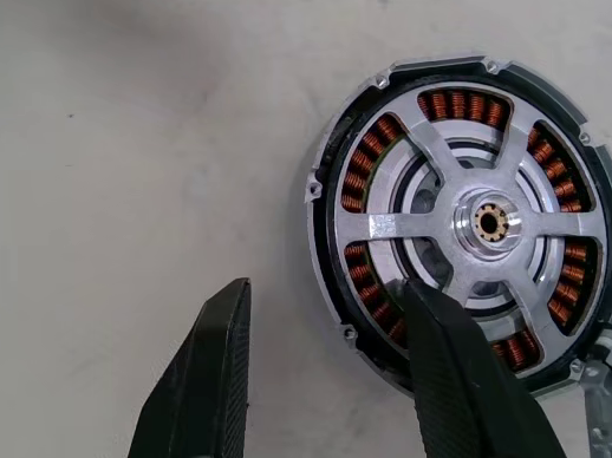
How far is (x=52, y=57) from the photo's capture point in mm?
120

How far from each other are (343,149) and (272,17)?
0.187 ft

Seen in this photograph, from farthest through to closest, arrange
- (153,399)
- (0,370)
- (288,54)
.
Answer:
(288,54) → (0,370) → (153,399)

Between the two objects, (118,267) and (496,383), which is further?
(118,267)

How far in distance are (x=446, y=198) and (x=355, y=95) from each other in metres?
0.03

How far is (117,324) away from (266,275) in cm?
4.0

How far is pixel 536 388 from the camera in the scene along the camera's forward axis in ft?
0.38

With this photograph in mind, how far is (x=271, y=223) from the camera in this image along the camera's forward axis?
0.13 meters

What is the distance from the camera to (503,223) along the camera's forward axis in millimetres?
119

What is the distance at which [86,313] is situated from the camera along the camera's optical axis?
0.11 meters

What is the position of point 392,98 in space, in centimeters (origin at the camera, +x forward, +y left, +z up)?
(11.7, -2.2, 3.3)

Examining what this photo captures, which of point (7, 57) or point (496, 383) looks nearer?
point (496, 383)

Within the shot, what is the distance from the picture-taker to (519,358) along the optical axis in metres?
0.12

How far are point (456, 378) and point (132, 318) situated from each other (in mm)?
81

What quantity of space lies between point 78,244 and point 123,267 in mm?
13

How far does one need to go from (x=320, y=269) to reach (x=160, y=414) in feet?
0.18

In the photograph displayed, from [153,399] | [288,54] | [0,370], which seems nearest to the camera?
[153,399]

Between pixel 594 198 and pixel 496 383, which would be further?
pixel 594 198

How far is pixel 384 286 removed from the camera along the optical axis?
0.366 ft

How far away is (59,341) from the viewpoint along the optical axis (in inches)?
4.34

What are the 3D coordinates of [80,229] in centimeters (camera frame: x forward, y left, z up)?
(11.6, 5.8, 0.0)

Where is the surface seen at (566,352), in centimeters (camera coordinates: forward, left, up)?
(12.0, -6.5, -3.1)

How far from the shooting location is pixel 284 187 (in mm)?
133
